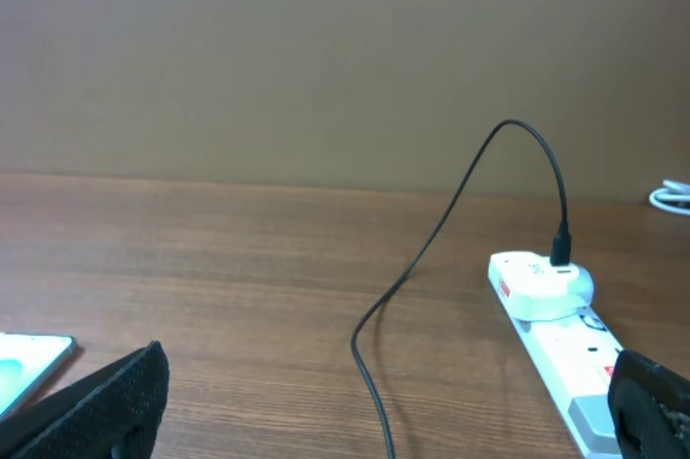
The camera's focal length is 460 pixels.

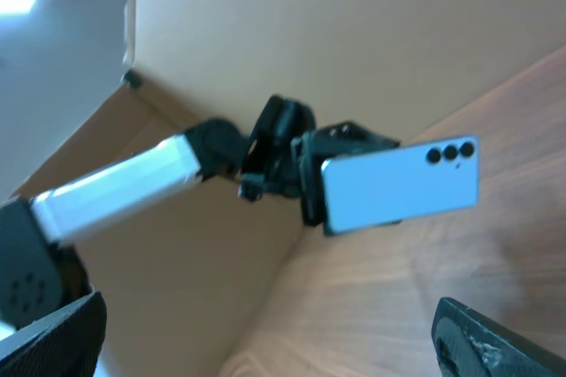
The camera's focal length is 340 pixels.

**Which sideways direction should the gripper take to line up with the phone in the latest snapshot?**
Right

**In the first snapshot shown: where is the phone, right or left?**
Left

